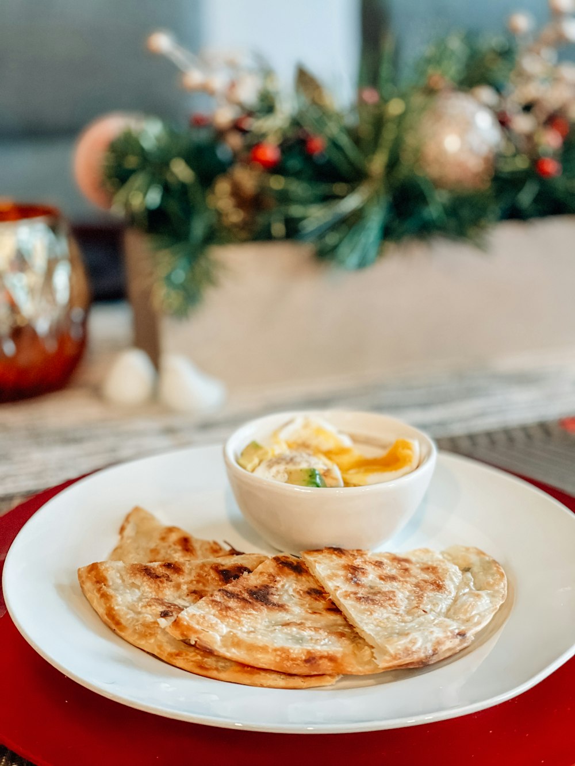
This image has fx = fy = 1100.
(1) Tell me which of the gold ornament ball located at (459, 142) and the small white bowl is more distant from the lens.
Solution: The gold ornament ball.
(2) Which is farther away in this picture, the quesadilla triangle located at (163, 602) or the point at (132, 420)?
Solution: The point at (132, 420).
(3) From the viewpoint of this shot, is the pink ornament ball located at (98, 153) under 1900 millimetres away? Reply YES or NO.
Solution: YES.
